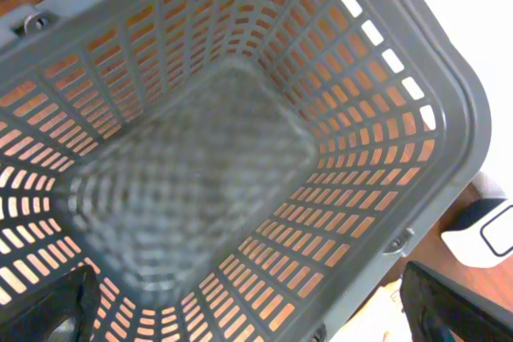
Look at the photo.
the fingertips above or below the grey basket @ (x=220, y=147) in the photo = below
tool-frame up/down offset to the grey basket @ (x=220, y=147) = 10 cm down
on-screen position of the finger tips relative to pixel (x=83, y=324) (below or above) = above
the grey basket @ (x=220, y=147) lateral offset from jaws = 5 cm to the left
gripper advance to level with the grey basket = 37 cm
